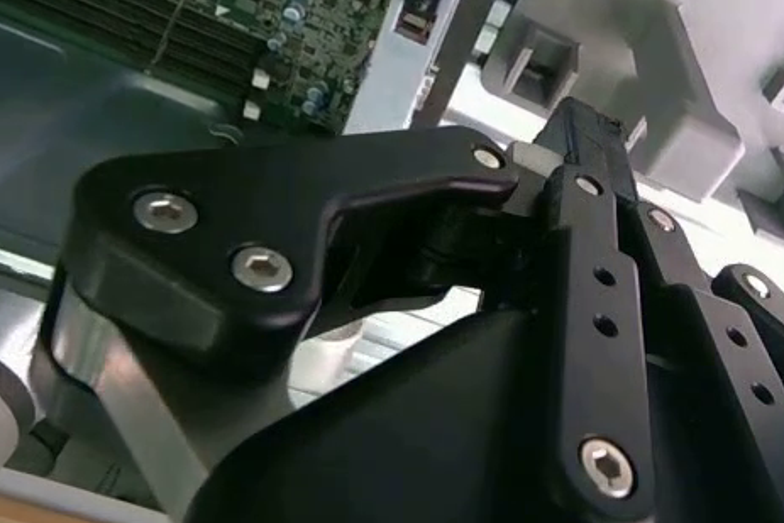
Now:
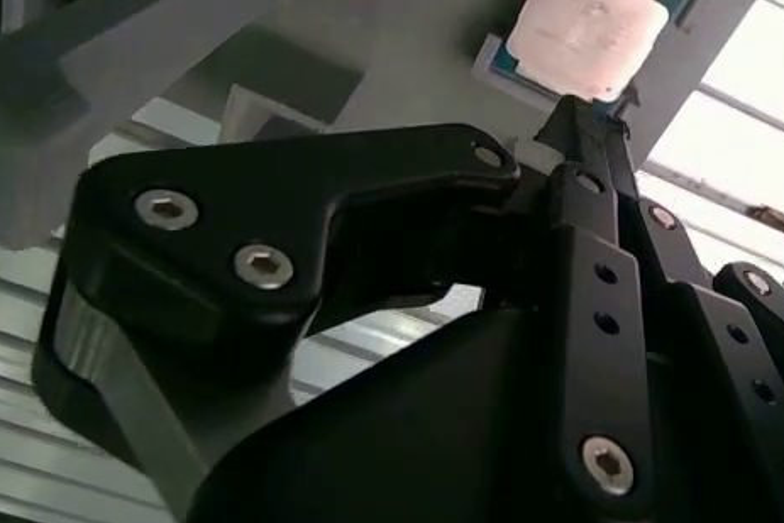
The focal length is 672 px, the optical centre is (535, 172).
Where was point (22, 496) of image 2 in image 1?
hidden
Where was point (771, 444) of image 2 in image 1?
on the gripper
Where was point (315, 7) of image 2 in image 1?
hidden
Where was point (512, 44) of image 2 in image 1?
out of view
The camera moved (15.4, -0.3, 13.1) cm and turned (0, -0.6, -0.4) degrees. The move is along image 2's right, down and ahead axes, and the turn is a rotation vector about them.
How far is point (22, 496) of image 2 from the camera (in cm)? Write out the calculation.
In image 1: hidden, so can't triangulate
Depth ~ 41.3 cm
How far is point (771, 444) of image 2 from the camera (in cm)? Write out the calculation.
In image 1: it moves with the camera, so can't triangulate
Depth ~ 7.4 cm
